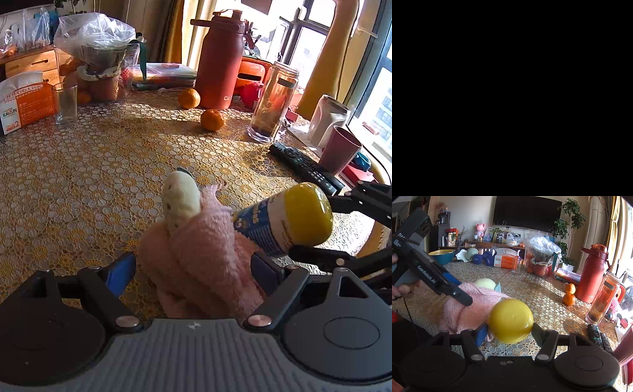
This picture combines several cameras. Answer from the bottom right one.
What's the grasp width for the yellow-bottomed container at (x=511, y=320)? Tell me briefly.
Roughly 5.3 centimetres.

